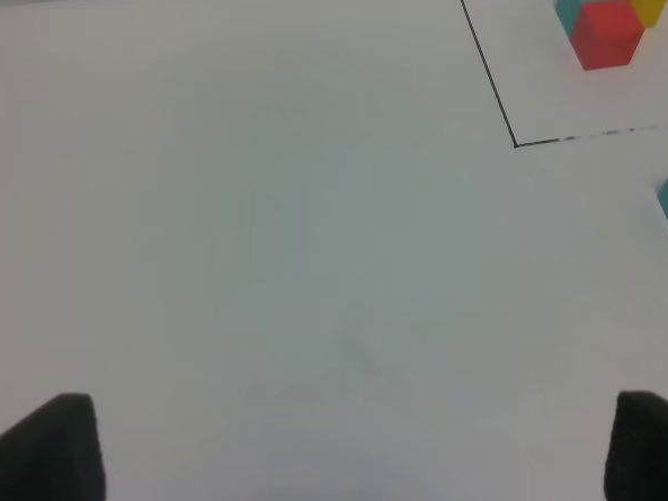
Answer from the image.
Of the spot at pixel x=310, y=274 and the spot at pixel x=537, y=477, the camera is closer to the spot at pixel x=537, y=477.
From the lens, the spot at pixel x=389, y=273 is about 47.8 centimetres away.
The spot at pixel x=488, y=97 appears at a camera distance of 55.4 centimetres.
Seen from the camera, the spot at pixel x=277, y=206 lies at a depth of 51.2 centimetres.
From the viewpoint of this photo, the spot at pixel x=112, y=245 is 50.3 centimetres away.
